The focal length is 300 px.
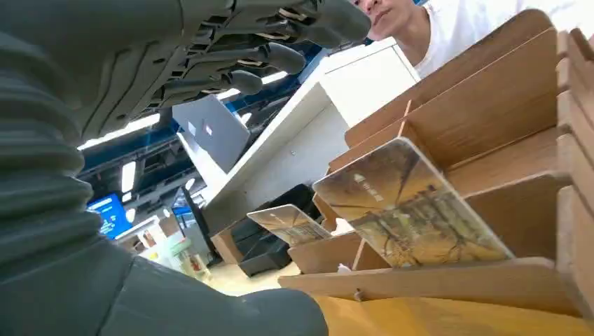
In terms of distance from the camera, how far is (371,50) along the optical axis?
469mm

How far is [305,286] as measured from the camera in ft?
0.693

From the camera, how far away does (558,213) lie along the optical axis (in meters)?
0.094

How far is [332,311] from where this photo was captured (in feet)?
0.651
